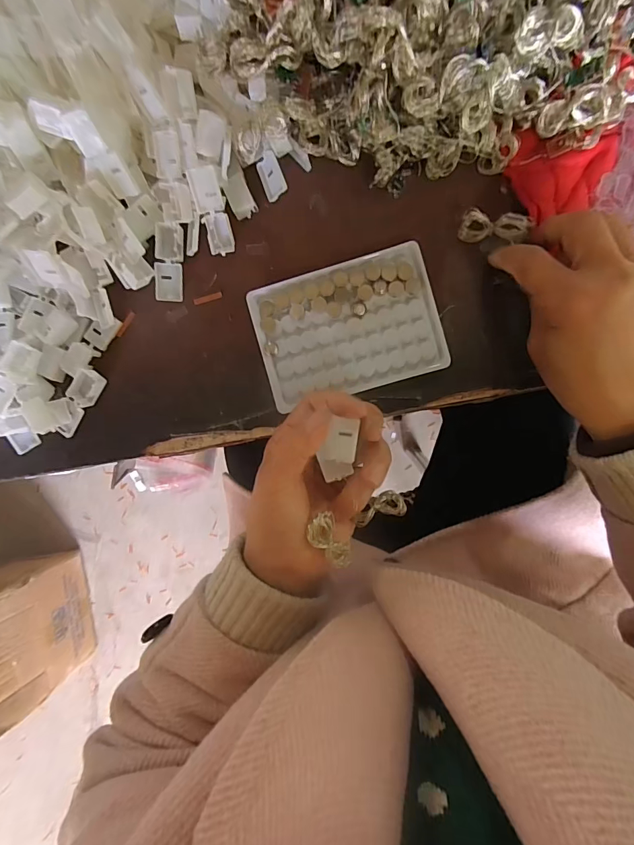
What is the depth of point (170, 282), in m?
0.311
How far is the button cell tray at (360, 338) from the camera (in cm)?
30.2
